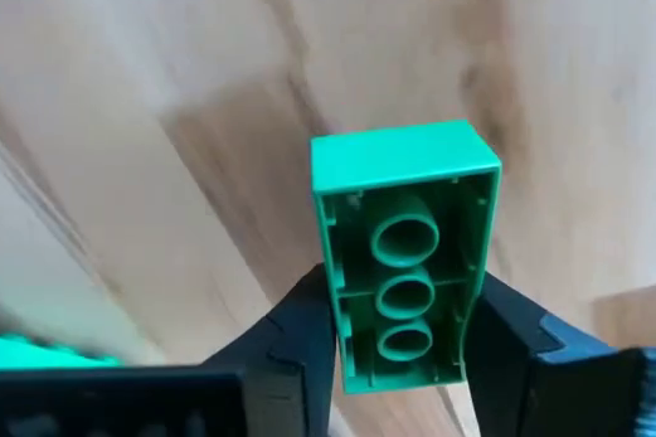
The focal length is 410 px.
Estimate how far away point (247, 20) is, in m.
0.093
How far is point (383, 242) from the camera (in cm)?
7.9
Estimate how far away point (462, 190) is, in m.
0.079
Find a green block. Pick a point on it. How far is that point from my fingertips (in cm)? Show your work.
Where the fingertips would meet: at (394, 281), depth ≈ 10.9 cm
Green block: at (406, 179), depth ≈ 6.8 cm
Ahead = object depth − fingertip depth = 6.8 − 10.9 = -4.1 cm
Right of the fingertips ≈ -0.2 cm
Down from the fingertips ≈ -2.4 cm
Total distance = √(ahead² + right² + down²) = √((-4.1)² + (-0.2)² + (-2.4)²) = 4.8 cm
